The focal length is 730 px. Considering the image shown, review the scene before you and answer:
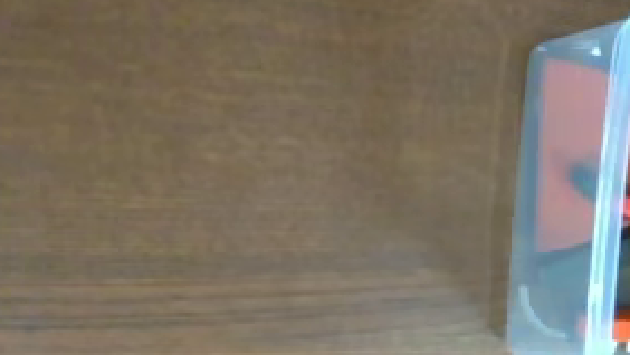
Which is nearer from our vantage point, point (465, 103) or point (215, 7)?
point (215, 7)

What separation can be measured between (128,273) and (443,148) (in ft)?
0.536

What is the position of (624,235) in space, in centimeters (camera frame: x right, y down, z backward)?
(16.6, 3.1, -38.4)

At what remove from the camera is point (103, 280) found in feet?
1.099

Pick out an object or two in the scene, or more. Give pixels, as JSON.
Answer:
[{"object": "container", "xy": [557, 313]}]

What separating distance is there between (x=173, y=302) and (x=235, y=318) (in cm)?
3.0

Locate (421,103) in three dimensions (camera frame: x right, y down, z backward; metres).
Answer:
(0.053, -0.037, -0.359)

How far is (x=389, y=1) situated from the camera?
1.152 feet

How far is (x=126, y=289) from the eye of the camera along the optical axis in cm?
33.7

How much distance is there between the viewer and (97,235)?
33.3cm

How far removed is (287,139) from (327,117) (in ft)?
0.073

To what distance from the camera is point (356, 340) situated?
363 mm

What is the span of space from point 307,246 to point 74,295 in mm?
109

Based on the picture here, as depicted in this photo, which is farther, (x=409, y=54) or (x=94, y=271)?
(x=409, y=54)

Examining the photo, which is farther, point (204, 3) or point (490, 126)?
point (490, 126)

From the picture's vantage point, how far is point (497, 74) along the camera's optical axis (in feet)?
1.202

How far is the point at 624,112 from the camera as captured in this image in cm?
27.3

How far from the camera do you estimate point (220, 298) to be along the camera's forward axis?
34.7cm
